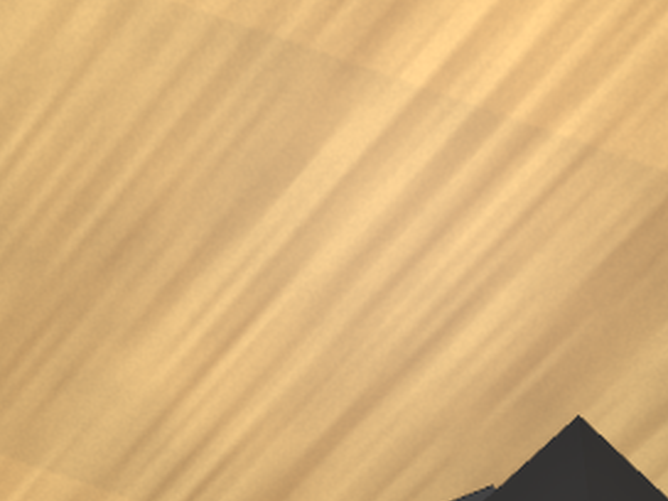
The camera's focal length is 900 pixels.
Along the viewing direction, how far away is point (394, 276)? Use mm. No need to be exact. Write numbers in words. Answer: One hundred fifty-six millimetres.
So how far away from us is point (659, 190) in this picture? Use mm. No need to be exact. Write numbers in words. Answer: One hundred forty-three millimetres.
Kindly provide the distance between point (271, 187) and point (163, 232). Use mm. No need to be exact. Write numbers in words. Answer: Twenty-one millimetres.
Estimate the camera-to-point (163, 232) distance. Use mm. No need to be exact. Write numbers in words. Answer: One hundred sixty-four millimetres.
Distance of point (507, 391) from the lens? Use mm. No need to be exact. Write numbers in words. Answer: One hundred fifty-seven millimetres.
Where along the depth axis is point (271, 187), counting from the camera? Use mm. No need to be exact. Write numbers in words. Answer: One hundred fifty-eight millimetres.
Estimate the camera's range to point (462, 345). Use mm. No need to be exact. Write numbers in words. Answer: One hundred fifty-seven millimetres.
